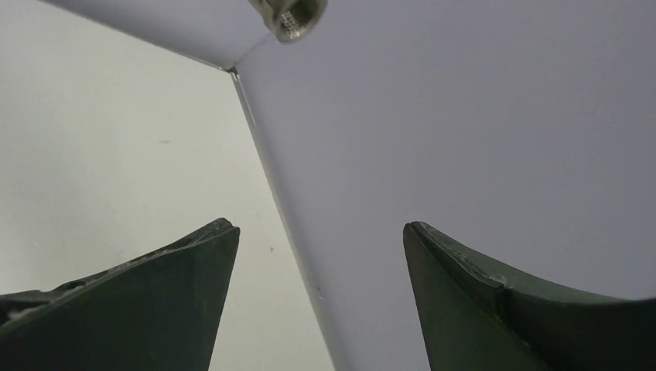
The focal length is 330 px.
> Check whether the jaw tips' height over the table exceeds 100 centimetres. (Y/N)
N
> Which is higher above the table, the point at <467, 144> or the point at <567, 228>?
the point at <567, 228>
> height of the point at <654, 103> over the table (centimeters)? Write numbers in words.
seventy-one centimetres
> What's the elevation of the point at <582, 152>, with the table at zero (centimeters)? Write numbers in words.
sixty-one centimetres
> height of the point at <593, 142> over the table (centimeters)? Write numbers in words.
sixty-three centimetres
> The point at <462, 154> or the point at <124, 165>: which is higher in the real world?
the point at <462, 154>
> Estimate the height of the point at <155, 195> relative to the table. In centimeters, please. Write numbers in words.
zero centimetres
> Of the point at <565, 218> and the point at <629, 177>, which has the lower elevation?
the point at <565, 218>
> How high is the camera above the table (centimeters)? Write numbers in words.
fifty-three centimetres
